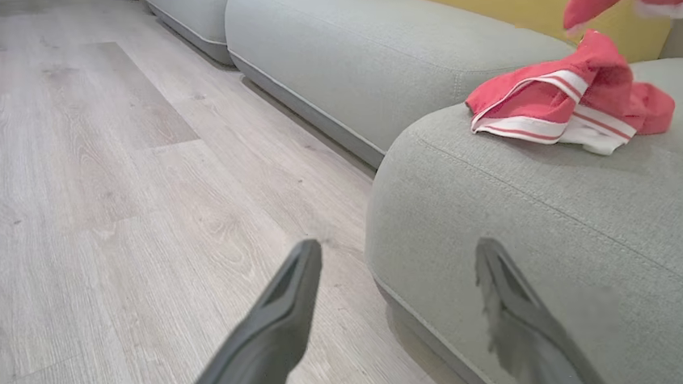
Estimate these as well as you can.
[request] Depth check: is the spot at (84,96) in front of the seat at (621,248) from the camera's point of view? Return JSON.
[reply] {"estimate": false}
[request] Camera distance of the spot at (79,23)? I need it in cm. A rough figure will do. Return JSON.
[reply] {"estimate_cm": 236}
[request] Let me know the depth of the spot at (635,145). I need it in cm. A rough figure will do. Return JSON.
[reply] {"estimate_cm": 39}
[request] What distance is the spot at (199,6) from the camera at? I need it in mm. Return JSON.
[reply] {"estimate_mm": 1710}
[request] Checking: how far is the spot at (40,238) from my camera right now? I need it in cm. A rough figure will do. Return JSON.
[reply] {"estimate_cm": 84}
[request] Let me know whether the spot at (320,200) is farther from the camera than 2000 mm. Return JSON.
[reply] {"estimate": false}
